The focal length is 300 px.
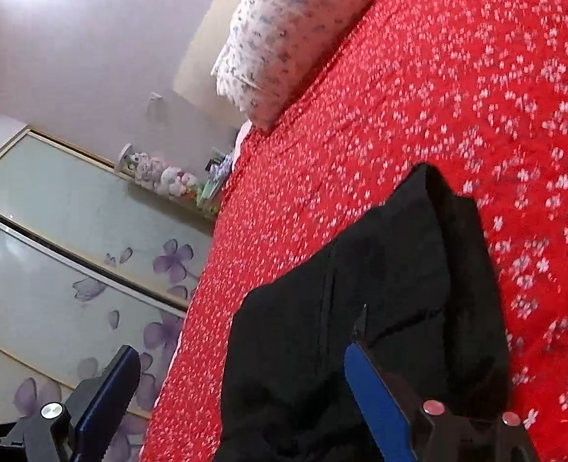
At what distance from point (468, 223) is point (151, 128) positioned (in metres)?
2.256

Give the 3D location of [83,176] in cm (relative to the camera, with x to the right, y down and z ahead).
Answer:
(-158.6, -48.8, 203.7)

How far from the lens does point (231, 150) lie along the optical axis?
2098mm

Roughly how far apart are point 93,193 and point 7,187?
2.471 feet

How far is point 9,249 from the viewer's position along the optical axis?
1.395m

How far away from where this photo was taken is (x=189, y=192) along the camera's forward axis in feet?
7.155

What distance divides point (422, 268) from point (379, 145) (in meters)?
0.260

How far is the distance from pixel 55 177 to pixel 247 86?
6.104ft

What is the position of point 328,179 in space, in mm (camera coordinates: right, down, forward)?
(76, -86, 502)

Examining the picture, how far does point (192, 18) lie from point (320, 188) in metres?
1.617

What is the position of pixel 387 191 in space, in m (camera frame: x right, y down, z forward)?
(0.119, -0.046, 0.334)

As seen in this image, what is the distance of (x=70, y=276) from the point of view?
5.280 feet

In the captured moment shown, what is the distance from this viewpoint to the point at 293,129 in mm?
867

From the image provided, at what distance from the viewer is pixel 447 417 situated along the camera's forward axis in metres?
0.064

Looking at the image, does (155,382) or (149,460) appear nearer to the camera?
(149,460)

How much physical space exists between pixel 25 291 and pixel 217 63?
1.797 meters

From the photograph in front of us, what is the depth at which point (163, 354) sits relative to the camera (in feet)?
5.636

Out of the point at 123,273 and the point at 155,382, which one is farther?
the point at 123,273

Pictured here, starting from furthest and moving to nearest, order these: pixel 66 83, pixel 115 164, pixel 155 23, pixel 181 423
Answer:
pixel 115 164 → pixel 66 83 → pixel 155 23 → pixel 181 423

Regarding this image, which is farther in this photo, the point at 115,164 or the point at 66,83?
the point at 115,164

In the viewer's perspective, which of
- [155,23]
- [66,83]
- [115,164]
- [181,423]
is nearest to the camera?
[181,423]

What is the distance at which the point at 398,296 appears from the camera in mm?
188

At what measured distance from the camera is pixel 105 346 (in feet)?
4.997
